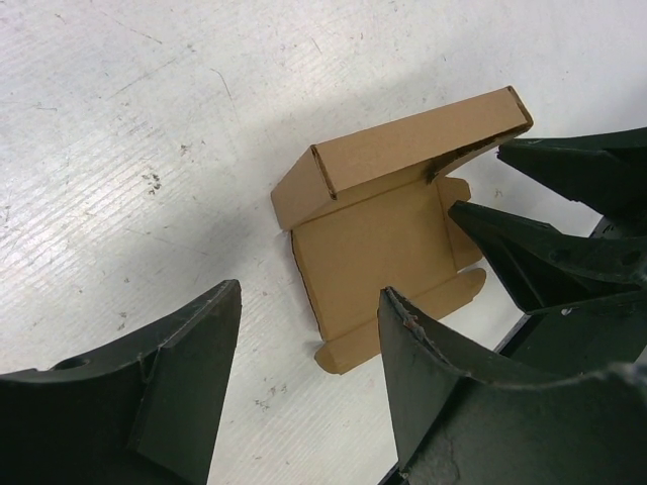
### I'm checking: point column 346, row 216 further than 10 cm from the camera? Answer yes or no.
Yes.

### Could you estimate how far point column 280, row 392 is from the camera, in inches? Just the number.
10.3

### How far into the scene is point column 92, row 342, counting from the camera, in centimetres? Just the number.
21.4

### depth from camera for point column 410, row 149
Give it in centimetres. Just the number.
19.4

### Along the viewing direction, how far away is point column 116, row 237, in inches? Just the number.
8.5

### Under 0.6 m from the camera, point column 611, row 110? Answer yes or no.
Yes.

